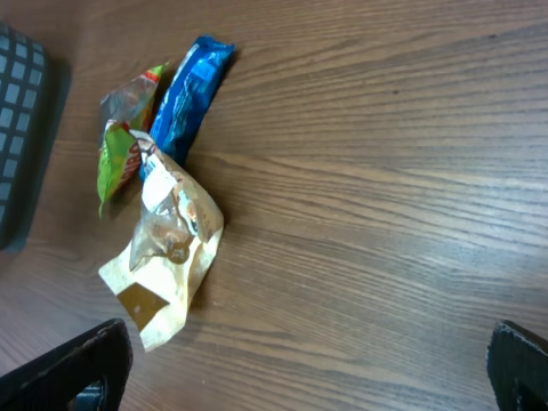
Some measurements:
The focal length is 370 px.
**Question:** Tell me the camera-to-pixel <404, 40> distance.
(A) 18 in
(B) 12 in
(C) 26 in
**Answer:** (B)

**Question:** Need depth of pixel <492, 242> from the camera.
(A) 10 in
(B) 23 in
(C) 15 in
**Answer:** (A)

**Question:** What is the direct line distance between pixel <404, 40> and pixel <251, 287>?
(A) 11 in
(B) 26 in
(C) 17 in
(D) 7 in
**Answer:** (A)

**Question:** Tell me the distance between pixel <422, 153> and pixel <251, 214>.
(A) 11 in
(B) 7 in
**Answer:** (B)

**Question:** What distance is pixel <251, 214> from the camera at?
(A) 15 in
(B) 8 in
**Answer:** (A)

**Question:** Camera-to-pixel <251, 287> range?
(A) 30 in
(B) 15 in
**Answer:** (B)

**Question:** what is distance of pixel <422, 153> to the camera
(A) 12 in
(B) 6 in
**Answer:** (A)

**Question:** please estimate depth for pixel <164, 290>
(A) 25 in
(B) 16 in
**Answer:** (B)

